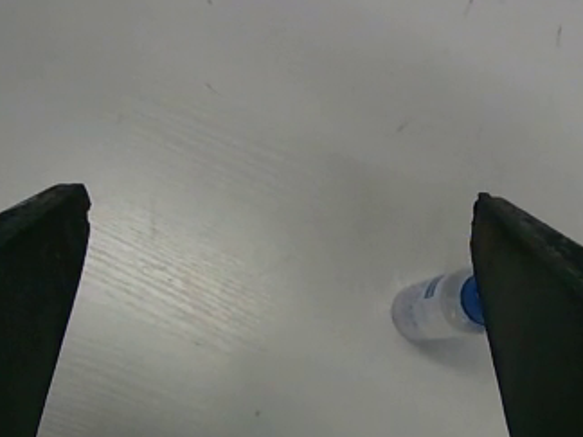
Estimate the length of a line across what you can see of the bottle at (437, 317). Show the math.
True span ≈ 3.0 cm
Endpoints: (432, 280), (441, 339)
Apparent span = √((441 - 432)² + (339 - 280)²) = 60 px
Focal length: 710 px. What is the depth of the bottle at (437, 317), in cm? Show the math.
Distance from the camera = focal length · true span / apparent span = 710 · 3.0 / 60 = 35.5 cm
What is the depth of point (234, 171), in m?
0.402
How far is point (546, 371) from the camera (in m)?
0.101
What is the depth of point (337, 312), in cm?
38.8
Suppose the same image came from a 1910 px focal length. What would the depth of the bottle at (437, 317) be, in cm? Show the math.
Distance from the camera = focal length · true span / apparent span = 1910 · 3.0 / 60 = 95.5 cm
